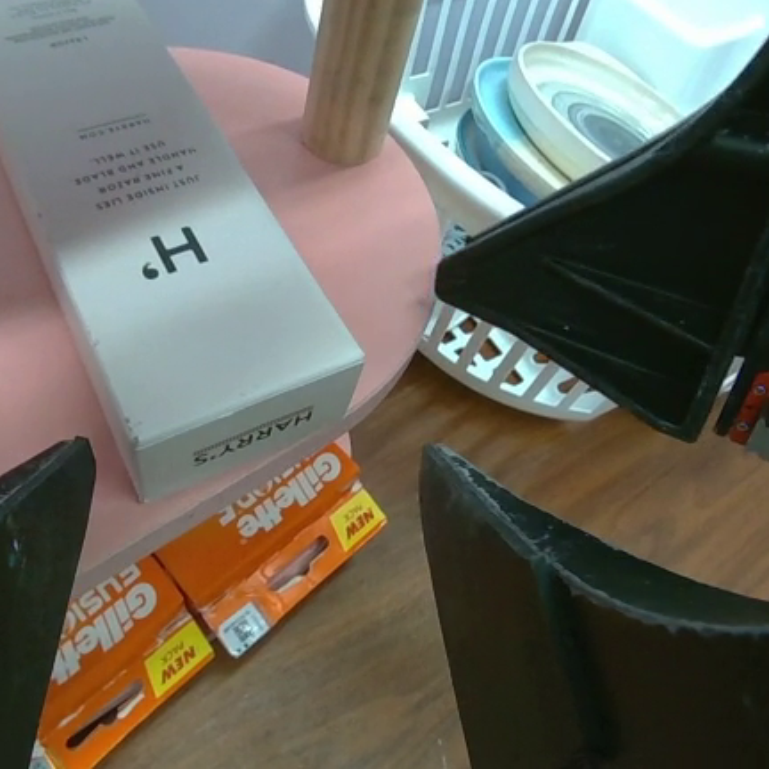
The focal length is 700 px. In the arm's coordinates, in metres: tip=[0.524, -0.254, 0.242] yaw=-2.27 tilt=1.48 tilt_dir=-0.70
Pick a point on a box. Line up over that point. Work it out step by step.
Box: pixel (219, 355)
Going straight down, the gripper lands at: (235, 656)
Error right in the image ≈ -0.009 m
Error up in the image ≈ 0.021 m
Image right, in the arm's axes = (cos(yaw), sin(yaw)) = (cos(-2.27), sin(-2.27)) = (-0.644, -0.765)
Image up, in the arm's axes = (-sin(yaw), cos(yaw)) = (0.765, -0.644)
Move = error right * image right + error up * image up = -0.009 * (-0.644, -0.765) + 0.021 * (0.765, -0.644) = (0.022, -0.007) m
Goal = tip + move = (0.524, -0.254) + (0.022, -0.007) = (0.546, -0.261) m
Length of the move = sqrt(0.022^2 + (-0.007)^2) = 0.023 m
Already lined up (within 0.02 m)? 0.023 >= 0.02, so no
